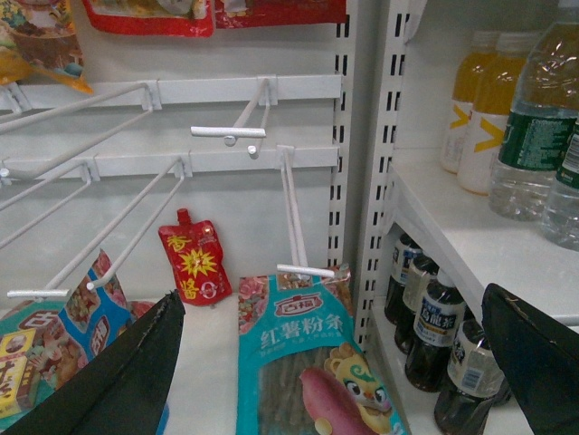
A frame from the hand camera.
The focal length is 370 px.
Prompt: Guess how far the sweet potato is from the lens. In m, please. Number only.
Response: 0.461

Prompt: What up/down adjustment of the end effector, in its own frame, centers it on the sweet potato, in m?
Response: 0.321 down

